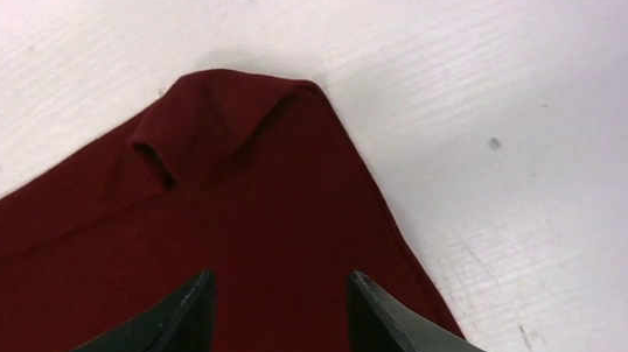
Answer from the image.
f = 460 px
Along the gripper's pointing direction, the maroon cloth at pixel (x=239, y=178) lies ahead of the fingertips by 6.5 centimetres.
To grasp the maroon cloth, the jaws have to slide left.
